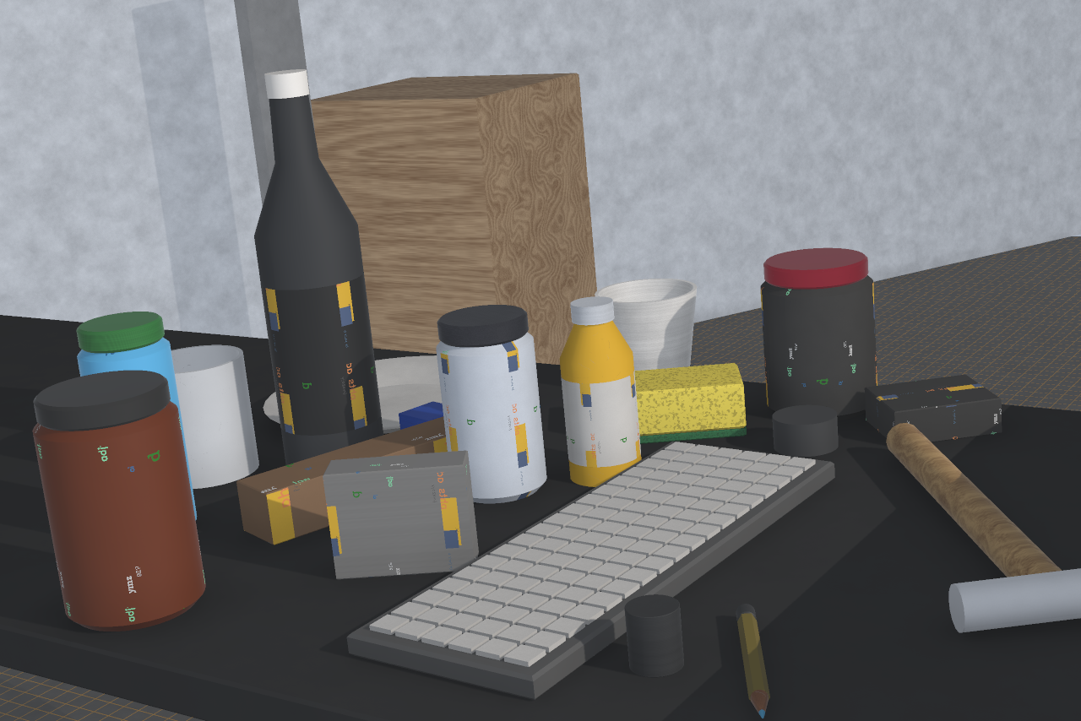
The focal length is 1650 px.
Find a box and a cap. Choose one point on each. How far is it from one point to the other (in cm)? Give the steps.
Box: at (936, 408), depth ≈ 118.8 cm
Cap: at (805, 430), depth ≈ 118.4 cm
Difference across the image ≈ 9.6 cm
Depth difference = 118.8 - 118.4 = 0.4 cm
Straight-line distance = √(difference across the image² + depth difference²) = √(9.6² + 0.4²) = 9.6 cm
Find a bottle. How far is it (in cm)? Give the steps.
Pixel: (599, 395)
Edges: (591, 297), (607, 480)
Size in pixels = √((607 - 591)² + (480 - 297)²) = 184 px
Physical size ≈ 12.9 cm
Distance from the camera = focal length · physical size / size in pixels = 1650 · 12.9 / 184 = 115.7 cm
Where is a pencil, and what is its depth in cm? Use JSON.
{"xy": [752, 658], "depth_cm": 86.7}
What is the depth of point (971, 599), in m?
0.883
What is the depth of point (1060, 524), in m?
1.027
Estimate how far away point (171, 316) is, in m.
4.069
